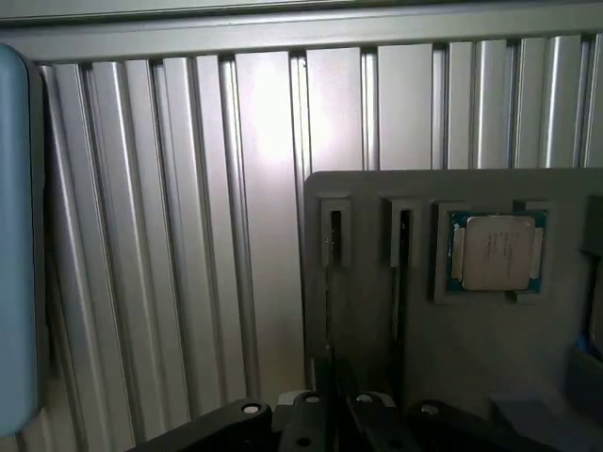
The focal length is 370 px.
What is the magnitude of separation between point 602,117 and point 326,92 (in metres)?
0.16

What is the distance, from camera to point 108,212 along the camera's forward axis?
225 mm

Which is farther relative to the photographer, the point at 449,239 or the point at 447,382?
the point at 447,382

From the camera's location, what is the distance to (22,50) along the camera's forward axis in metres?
0.21

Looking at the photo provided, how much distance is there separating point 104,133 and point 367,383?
21.9cm

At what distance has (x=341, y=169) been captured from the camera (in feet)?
0.71

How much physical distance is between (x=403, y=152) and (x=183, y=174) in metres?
0.13

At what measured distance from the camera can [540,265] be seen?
0.675 feet

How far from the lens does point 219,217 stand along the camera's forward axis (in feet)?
0.73

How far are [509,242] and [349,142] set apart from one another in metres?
0.10

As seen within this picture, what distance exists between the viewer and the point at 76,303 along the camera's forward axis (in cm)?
23.3

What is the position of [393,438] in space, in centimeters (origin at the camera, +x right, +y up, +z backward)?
(2.2, -4.8, -8.6)

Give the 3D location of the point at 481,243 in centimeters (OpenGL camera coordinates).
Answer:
(9.9, -0.7, -20.1)

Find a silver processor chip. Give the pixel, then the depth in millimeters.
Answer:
(497, 251), 201 millimeters

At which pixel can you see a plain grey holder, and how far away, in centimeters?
(451, 358), 22.8 centimeters

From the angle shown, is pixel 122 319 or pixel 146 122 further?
pixel 122 319

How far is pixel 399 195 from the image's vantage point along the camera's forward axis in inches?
8.28

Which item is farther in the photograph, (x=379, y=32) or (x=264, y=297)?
(x=264, y=297)

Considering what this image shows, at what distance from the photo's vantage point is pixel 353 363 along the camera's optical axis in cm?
22.8
